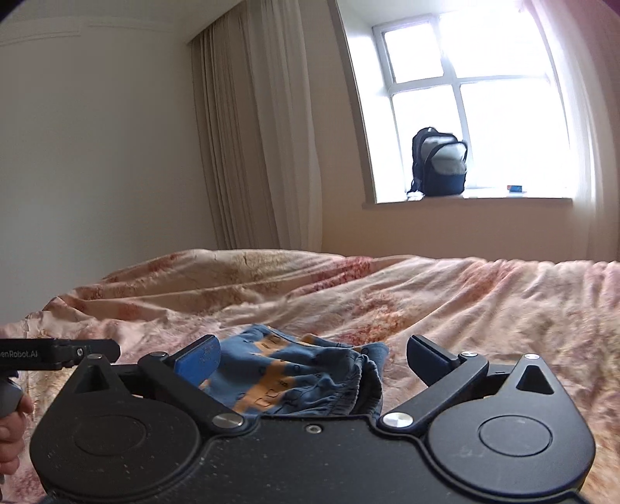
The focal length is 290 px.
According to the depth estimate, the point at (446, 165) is 1.56 meters from the camera.
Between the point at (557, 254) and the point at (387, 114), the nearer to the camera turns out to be the point at (557, 254).
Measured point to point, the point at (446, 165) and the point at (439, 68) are 1.06 meters apart.
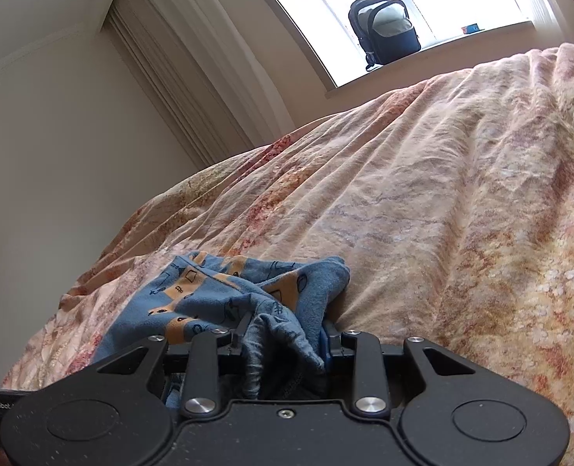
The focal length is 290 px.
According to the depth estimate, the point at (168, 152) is 2.19 meters from the camera.
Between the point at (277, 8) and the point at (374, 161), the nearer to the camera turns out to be the point at (374, 161).
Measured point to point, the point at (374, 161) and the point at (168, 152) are 2.28 meters apart.
